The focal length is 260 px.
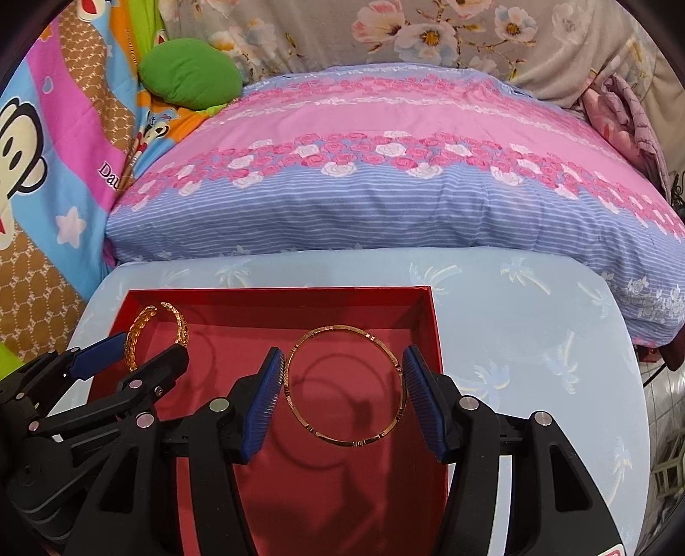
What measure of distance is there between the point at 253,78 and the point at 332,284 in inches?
37.16

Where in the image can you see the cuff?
[180, 325]

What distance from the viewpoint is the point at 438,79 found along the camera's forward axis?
0.57 m

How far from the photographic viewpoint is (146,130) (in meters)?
0.40

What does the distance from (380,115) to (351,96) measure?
17.0 centimetres

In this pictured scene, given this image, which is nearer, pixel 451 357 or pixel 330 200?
pixel 451 357

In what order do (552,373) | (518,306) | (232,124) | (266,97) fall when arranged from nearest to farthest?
(552,373), (518,306), (232,124), (266,97)

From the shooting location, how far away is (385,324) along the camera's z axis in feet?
0.59

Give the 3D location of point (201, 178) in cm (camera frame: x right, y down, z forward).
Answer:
(-19.0, -14.6, 29.8)

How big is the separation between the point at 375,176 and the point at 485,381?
0.21 m

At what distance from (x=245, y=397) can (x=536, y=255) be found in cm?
27.2

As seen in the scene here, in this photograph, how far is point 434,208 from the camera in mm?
236

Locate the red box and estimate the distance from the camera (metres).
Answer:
(278, 293), 0.162 metres

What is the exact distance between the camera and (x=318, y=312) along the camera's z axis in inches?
6.80

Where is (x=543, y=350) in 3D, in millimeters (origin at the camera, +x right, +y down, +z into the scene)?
(152, 48, 156)

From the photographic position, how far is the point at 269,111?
46.3 cm

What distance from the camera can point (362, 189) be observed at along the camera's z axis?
244 millimetres

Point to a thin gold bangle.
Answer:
[343, 443]

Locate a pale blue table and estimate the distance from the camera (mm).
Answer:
[535, 342], 161 mm

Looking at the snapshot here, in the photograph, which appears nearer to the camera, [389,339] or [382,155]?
[389,339]

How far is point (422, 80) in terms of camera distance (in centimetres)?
56.8
